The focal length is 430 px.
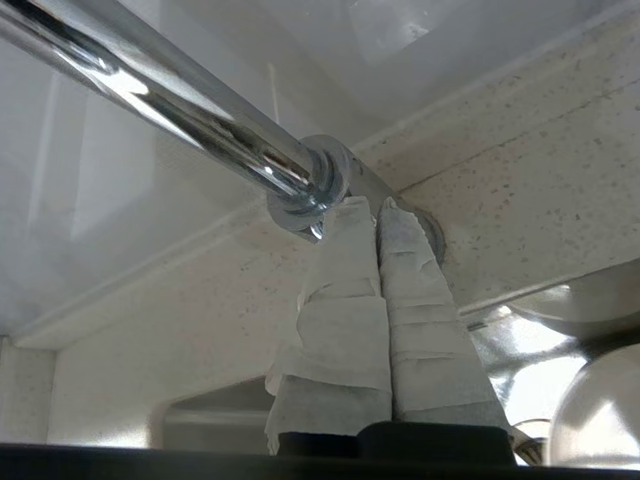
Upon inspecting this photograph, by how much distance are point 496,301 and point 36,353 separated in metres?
0.433

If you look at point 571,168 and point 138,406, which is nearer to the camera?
point 571,168

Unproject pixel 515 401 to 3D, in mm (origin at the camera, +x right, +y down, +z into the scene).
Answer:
(172, 142, 371)

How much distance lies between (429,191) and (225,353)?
0.181 meters

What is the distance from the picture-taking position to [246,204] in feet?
0.959

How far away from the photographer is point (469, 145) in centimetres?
24.5

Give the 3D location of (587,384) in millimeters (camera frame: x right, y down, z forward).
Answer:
(214, 115, 335)

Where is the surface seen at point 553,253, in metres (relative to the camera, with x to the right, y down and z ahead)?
(0.116, 0.007, 0.210)

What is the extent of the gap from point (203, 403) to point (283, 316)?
94 mm

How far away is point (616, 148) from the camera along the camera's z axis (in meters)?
0.207

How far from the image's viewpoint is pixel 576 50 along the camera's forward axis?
8.73 inches

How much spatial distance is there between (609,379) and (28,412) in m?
0.506

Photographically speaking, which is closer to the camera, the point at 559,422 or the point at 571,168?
the point at 571,168

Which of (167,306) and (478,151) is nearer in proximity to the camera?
(478,151)

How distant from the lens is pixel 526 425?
0.362 meters

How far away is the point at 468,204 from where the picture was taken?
24.1cm

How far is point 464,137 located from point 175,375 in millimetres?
269

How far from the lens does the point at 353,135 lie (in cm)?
26.3

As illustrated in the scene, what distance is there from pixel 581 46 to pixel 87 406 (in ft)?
1.493

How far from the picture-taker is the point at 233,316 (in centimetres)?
31.5

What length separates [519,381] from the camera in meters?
0.371
